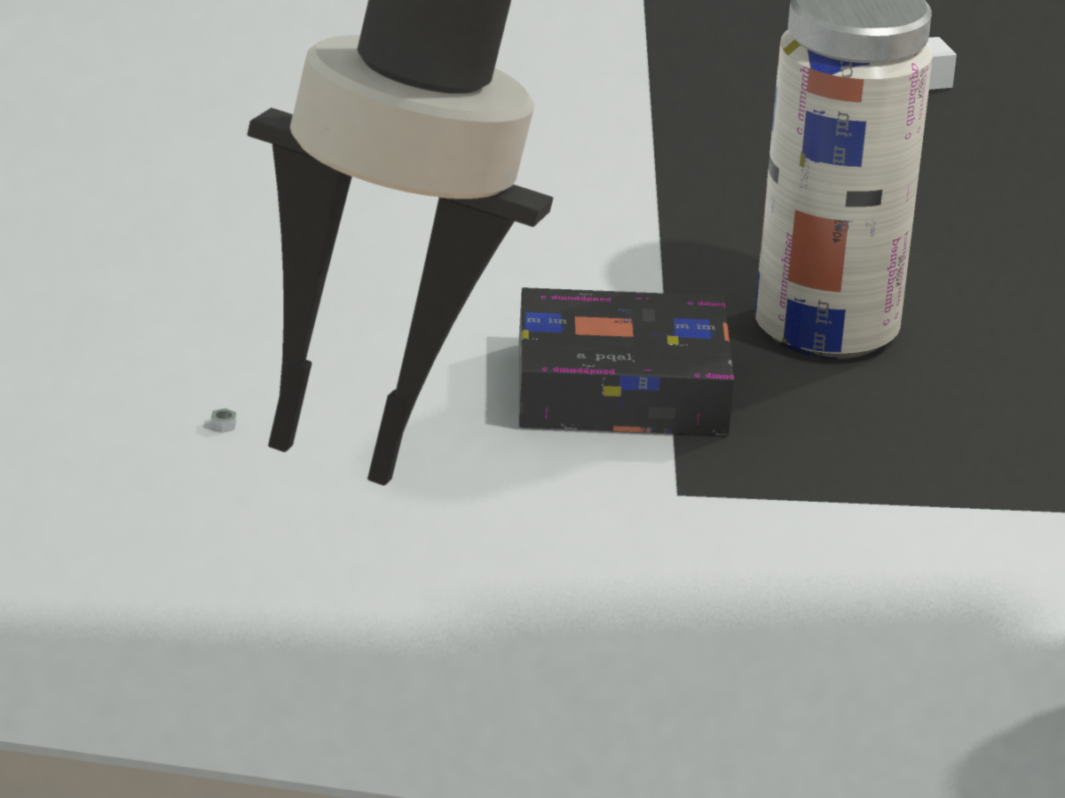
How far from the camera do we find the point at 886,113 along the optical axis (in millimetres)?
1326

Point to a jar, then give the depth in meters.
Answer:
(843, 174), 1.337 meters

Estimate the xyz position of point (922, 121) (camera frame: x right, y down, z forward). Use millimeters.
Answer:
(160, -114, 1346)

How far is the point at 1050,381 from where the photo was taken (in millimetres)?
1379

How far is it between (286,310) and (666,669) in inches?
8.19

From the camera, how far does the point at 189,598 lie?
47.41 inches

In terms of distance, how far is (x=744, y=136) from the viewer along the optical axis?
5.168 feet

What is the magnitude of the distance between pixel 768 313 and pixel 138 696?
36.6 cm

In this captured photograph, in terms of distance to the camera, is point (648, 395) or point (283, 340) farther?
point (648, 395)

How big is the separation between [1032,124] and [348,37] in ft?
2.040

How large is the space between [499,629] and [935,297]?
335 millimetres

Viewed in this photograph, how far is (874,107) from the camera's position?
1323 millimetres

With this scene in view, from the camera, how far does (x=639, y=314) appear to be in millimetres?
1355

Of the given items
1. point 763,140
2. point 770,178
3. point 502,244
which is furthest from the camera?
point 763,140

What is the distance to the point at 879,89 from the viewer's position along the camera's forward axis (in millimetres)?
1319

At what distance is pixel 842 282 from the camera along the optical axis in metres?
1.362

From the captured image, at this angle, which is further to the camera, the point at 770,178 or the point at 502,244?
the point at 502,244

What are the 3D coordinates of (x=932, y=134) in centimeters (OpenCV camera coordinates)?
(19.4, -12.9, 158.8)
